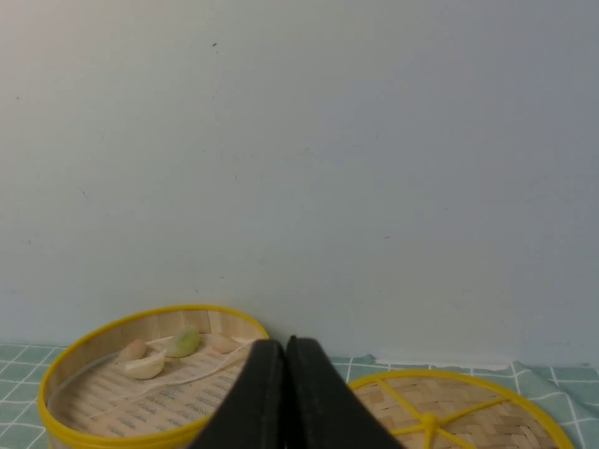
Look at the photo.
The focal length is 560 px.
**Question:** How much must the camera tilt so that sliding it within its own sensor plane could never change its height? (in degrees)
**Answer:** 70

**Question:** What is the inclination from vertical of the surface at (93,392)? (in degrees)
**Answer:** 77

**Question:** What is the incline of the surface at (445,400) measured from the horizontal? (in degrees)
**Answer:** 12

